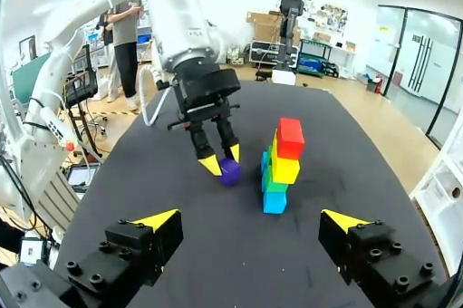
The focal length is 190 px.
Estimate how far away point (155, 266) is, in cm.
6.3
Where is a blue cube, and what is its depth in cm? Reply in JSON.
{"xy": [274, 201], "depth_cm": 27.5}
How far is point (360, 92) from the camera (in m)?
3.539
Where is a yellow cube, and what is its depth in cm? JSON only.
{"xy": [284, 169], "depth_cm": 24.8}
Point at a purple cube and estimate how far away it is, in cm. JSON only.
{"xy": [230, 168], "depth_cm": 31.1}
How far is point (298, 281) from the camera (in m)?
0.199
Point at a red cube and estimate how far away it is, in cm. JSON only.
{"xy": [289, 138], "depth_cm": 24.3}
